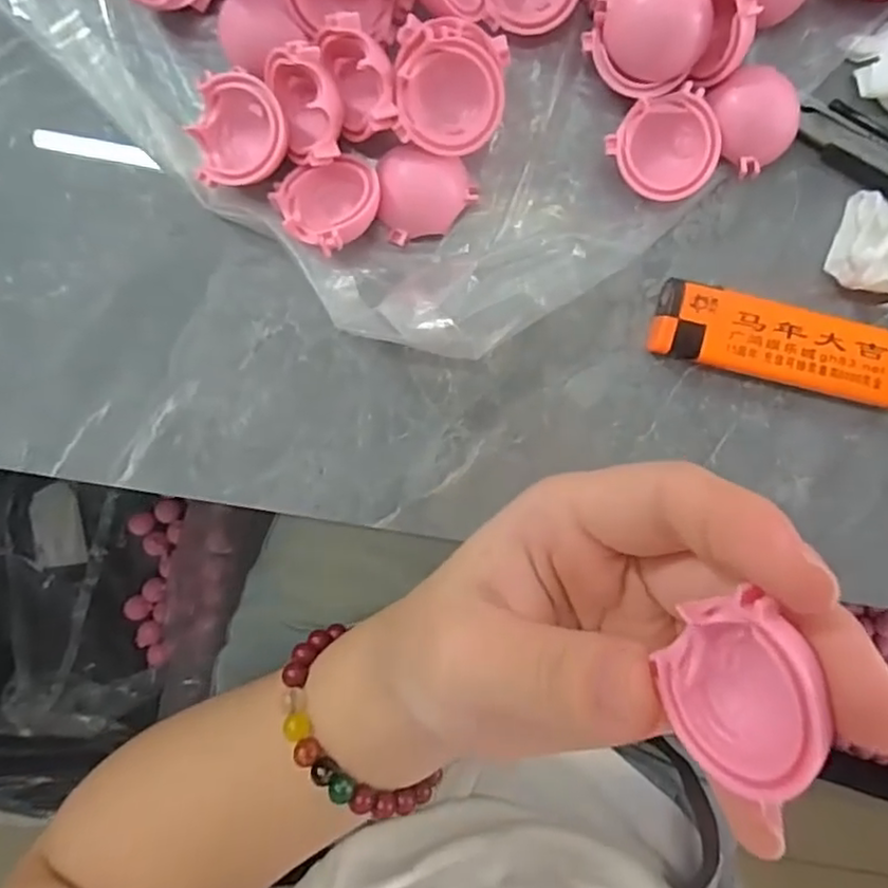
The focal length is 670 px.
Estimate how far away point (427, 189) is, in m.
0.189
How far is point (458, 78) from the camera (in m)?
0.179
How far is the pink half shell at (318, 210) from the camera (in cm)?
18.8
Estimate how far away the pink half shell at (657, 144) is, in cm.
19.6
